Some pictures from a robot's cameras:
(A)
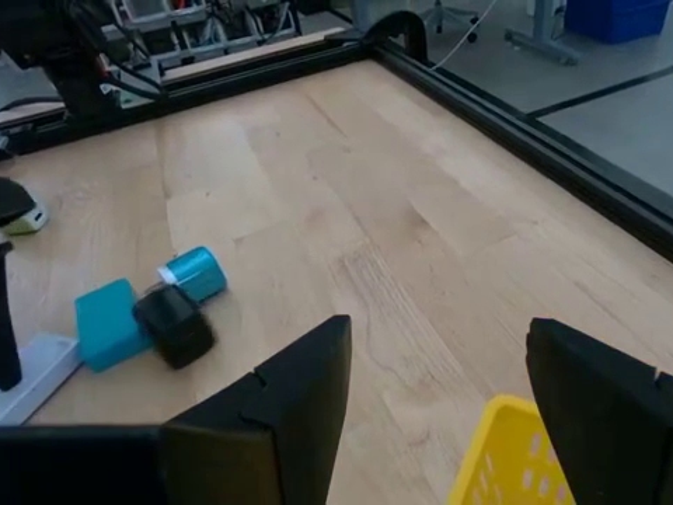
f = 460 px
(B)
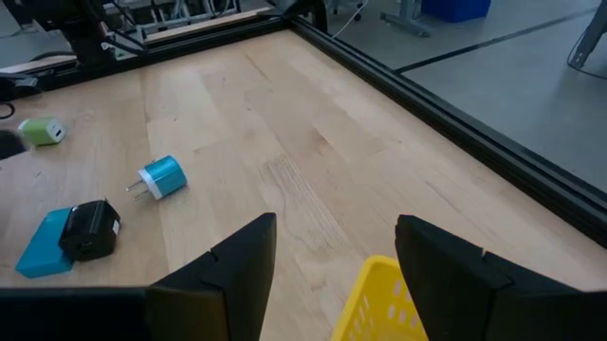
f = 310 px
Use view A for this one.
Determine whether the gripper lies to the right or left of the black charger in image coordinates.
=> right
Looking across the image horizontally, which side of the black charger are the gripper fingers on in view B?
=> right
